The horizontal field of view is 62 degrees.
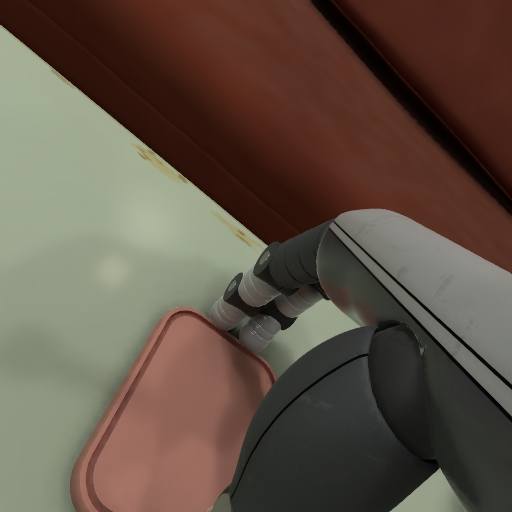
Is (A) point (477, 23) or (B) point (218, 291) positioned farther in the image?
(A) point (477, 23)

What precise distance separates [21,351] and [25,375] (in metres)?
0.01

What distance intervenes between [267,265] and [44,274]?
11.7cm

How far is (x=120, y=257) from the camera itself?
10.23 inches

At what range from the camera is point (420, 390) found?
0.09m

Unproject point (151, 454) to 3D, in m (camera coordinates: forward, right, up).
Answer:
(0.201, -0.049, -0.094)

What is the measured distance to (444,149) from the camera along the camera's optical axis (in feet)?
2.50

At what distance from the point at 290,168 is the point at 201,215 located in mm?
121

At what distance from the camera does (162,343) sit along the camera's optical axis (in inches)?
9.32

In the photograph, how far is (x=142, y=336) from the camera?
24.1cm

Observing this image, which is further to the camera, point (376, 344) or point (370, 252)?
point (370, 252)

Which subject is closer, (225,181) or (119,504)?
(119,504)

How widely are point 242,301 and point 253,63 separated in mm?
277

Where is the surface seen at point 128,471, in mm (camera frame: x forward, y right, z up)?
(191, -57, -97)

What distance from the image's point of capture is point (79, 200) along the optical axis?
26.3 centimetres

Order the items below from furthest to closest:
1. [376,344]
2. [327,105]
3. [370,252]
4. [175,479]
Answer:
[327,105]
[175,479]
[370,252]
[376,344]

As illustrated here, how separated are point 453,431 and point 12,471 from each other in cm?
17.2

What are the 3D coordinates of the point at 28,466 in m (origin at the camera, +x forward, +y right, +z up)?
(0.176, -0.094, -0.087)

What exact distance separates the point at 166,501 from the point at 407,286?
0.16m

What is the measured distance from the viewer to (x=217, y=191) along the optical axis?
44.1 centimetres

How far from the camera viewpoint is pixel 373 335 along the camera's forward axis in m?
0.11

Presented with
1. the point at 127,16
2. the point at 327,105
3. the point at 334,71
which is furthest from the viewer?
the point at 334,71

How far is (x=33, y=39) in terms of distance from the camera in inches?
15.38
